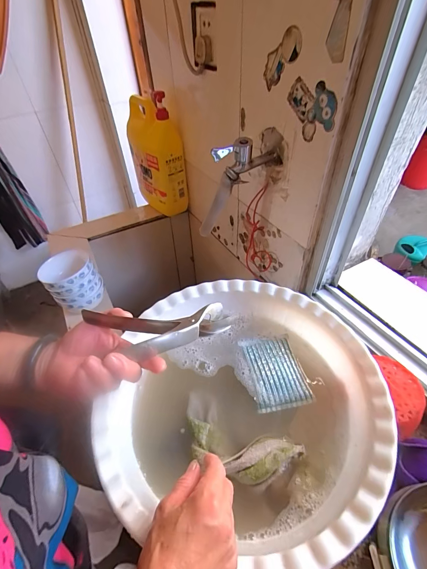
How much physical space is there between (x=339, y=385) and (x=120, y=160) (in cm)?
153.7

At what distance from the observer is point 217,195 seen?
552 millimetres

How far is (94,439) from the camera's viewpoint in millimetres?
334

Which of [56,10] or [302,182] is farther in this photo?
[56,10]

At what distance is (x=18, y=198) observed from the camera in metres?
1.42

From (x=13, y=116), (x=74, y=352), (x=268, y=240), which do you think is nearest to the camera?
(x=74, y=352)

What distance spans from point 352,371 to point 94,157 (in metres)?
1.67

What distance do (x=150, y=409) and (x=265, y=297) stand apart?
27.4 cm

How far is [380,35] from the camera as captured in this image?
324mm

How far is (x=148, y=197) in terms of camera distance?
0.92 metres

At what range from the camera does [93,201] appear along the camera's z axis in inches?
69.01

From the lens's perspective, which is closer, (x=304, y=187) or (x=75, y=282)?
(x=304, y=187)

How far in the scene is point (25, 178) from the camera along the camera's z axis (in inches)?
61.71

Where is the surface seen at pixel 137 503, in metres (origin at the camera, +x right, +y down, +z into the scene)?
(-0.080, 0.231, 0.295)

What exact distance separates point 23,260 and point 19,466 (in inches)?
66.10

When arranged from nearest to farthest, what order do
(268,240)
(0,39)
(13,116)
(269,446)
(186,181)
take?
(269,446), (268,240), (186,181), (0,39), (13,116)

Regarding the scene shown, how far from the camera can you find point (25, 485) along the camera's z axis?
22.0 cm

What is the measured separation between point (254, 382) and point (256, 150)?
1.369ft

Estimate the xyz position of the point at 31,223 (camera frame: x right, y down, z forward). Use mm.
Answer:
(-983, -327, 1519)

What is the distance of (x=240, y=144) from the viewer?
1.563 feet

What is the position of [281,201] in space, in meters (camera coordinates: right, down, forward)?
(0.129, -0.156, 0.541)

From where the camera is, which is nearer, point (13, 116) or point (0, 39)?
point (0, 39)

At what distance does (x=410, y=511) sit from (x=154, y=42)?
1.06 meters
